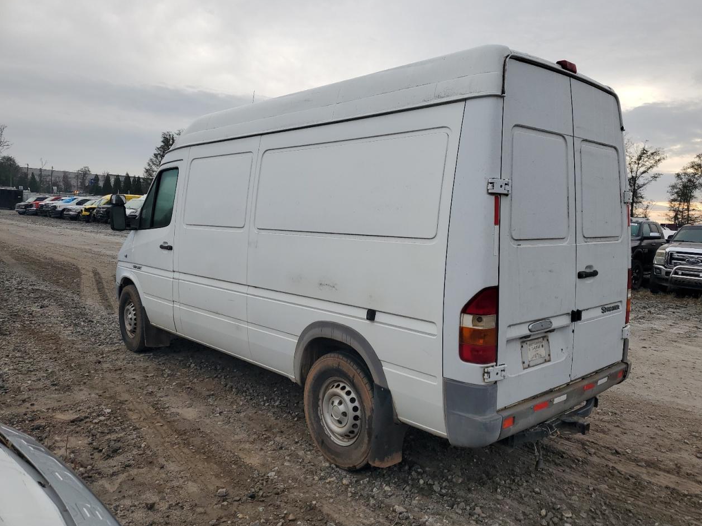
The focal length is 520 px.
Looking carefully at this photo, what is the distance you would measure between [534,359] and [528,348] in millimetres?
92

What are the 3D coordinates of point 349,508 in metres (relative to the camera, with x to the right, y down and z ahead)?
(-0.01, 1.56, 3.33)

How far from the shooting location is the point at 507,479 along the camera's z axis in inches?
145

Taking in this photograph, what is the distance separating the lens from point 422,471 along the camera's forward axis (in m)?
3.76

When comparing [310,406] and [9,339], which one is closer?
[310,406]

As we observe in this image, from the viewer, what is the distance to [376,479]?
12.0 feet

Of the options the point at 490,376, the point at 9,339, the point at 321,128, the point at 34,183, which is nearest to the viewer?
the point at 490,376

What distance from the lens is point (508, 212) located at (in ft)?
9.89

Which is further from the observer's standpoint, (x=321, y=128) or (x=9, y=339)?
(x=9, y=339)

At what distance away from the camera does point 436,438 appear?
4261 millimetres

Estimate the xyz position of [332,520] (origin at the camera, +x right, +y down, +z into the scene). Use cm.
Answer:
(-12, 158, 321)

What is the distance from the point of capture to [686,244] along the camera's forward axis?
11950 millimetres

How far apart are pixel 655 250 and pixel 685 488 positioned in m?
11.7

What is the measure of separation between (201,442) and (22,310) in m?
5.90

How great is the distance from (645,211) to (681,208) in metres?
2.67

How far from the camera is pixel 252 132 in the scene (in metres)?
4.55

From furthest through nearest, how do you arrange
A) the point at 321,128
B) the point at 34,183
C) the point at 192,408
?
the point at 34,183, the point at 192,408, the point at 321,128

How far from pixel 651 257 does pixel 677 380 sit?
863 cm

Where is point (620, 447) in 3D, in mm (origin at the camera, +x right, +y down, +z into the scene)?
(2172, 1488, 4221)

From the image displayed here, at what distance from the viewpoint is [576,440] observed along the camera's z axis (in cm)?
432

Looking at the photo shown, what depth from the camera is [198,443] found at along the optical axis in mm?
4154

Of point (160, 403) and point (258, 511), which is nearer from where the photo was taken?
point (258, 511)

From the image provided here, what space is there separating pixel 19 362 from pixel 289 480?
3966 mm
